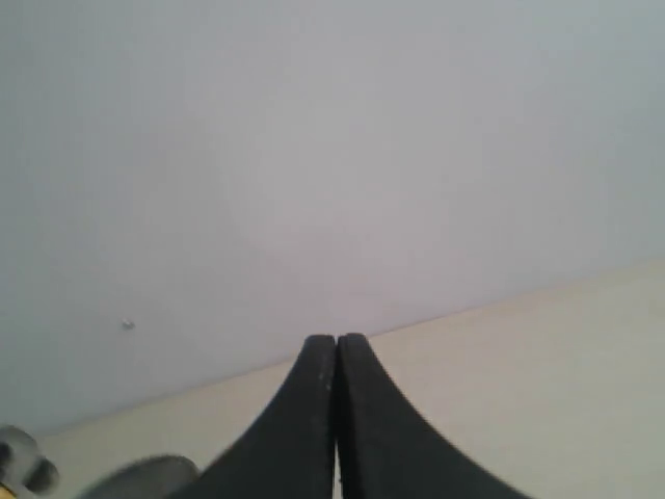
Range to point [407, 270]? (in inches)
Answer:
27.0 inches
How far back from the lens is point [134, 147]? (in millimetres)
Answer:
660 millimetres
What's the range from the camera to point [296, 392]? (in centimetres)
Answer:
8.9 centimetres
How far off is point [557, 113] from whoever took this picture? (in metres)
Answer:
0.613 metres
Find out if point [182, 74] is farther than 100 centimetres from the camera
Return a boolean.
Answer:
False
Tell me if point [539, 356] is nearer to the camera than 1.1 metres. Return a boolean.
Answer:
True
